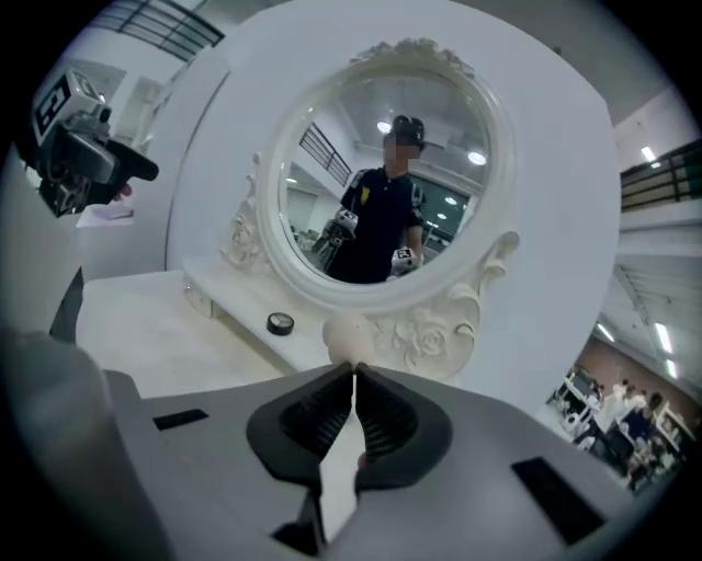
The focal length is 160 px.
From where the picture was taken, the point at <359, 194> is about 0.796 m away.
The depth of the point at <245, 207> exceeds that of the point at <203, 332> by 0.099 m.
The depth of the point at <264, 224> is 0.351 m.
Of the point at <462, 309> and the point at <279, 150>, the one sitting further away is the point at <279, 150>.
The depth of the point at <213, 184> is 0.467 m.
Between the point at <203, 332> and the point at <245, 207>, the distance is 0.330 m.
